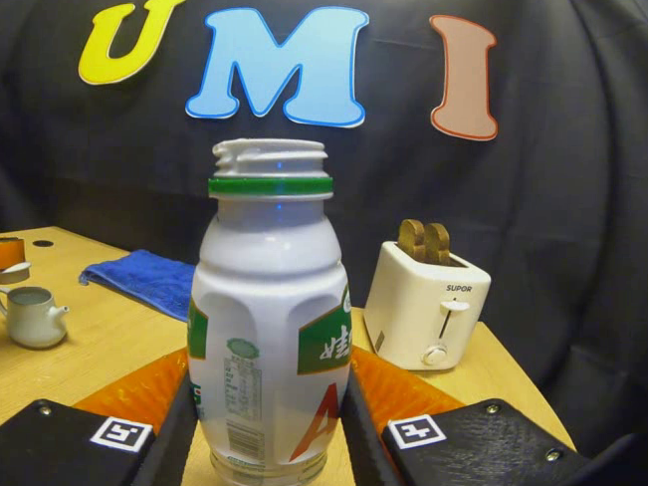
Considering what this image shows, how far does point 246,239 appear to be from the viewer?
0.277 feet

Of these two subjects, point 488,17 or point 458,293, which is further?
point 488,17

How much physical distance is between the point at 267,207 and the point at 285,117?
51.8 cm

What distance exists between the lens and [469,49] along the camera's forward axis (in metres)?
0.496

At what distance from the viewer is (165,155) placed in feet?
1.861

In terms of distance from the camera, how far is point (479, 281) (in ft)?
1.197

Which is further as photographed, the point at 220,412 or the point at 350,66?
the point at 350,66

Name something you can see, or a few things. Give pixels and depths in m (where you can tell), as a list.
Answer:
- teapot lid (9, 274)
- white toaster (424, 305): 0.371 m
- water bottle (270, 322)
- blue towel (140, 280): 0.452 m
- open teapot (34, 316): 0.235 m

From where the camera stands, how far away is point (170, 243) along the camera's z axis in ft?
2.040

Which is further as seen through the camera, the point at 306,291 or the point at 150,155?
the point at 150,155

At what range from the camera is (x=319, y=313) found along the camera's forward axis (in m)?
0.088

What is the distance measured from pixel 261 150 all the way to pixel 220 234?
0.029 m

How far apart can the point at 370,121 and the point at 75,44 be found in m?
0.814

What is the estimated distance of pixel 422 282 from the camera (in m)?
0.367

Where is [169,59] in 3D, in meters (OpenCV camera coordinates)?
(-0.318, -0.447, 0.513)

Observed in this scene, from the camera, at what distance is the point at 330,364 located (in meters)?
0.094

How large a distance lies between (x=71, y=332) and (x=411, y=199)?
609 millimetres

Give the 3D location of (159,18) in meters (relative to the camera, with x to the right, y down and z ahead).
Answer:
(-0.362, -0.597, 0.489)
